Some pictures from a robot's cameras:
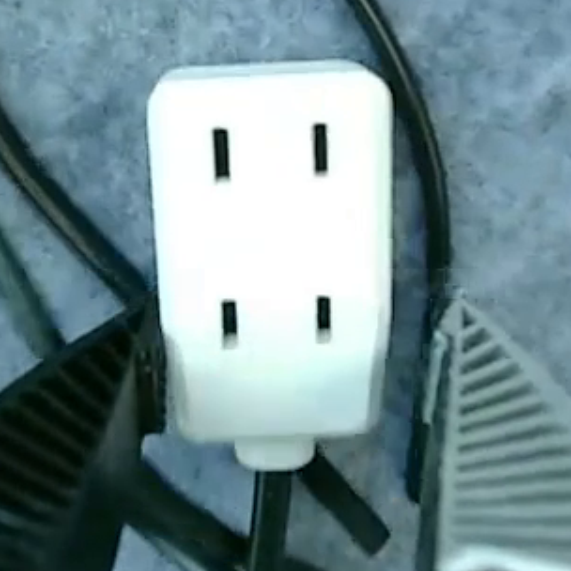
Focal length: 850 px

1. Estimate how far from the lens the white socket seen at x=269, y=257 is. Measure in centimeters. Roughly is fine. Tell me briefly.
The camera is 11 cm from the white socket seen at x=269, y=257.
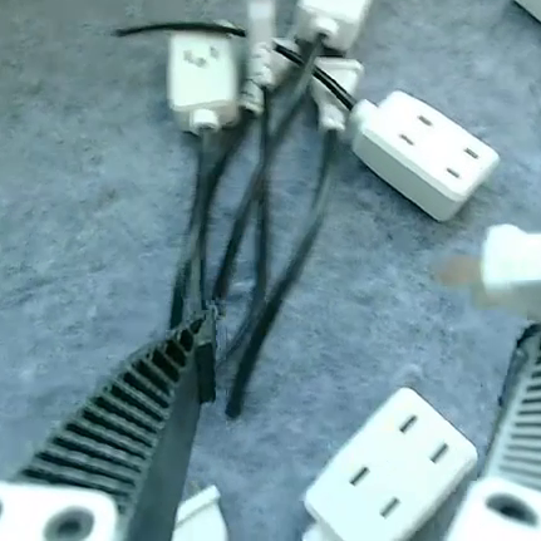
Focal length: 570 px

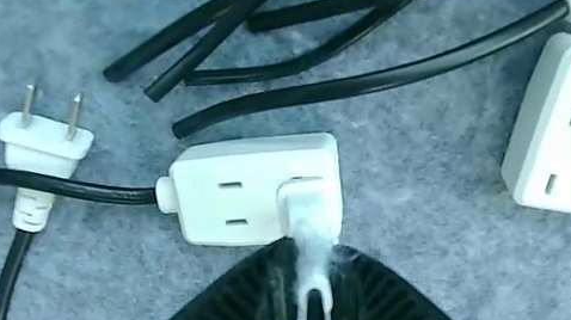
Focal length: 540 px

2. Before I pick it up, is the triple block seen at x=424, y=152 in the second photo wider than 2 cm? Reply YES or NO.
YES.
